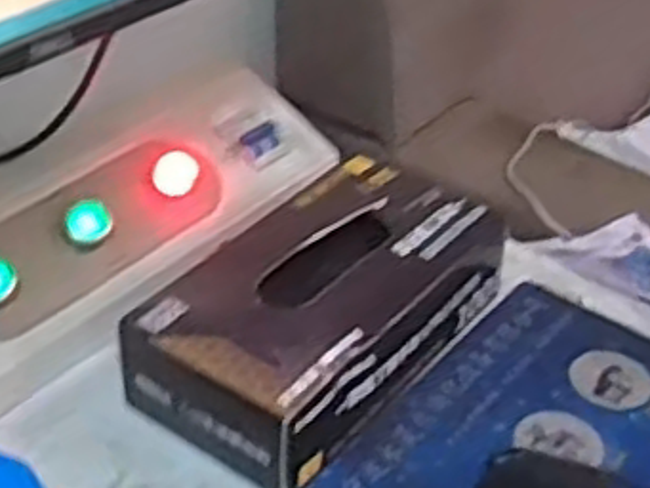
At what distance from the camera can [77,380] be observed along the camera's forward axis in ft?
2.044

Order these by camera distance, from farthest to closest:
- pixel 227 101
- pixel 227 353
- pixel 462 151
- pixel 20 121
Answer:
pixel 462 151
pixel 20 121
pixel 227 101
pixel 227 353

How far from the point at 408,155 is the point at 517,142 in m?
0.124

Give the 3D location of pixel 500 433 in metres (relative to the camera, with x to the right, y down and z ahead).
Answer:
(0.099, 0.107, 0.624)

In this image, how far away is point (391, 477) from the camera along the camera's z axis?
1.963 feet

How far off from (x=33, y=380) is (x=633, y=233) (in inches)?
22.24

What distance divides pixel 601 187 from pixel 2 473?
75.9 cm

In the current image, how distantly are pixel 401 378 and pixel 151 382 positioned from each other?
0.141 metres

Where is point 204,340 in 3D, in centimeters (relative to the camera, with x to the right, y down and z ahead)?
(-6.3, 5.1, 57.6)

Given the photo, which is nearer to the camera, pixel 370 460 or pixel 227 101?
pixel 370 460

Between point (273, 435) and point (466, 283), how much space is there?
17.6 centimetres

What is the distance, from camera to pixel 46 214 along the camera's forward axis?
674 millimetres

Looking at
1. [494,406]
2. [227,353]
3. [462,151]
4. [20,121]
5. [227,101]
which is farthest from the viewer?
[462,151]

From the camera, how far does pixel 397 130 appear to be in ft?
3.705

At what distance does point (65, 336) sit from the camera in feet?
2.098

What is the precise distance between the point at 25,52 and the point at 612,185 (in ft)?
2.281

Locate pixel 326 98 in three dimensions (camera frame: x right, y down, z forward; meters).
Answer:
(0.002, -0.154, 1.153)

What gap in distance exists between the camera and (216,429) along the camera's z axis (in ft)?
1.907

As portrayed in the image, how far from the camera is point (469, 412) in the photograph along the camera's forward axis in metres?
0.636

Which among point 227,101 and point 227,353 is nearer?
point 227,353

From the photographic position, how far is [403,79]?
1109 millimetres

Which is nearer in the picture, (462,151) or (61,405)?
(61,405)

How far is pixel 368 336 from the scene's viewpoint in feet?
1.946
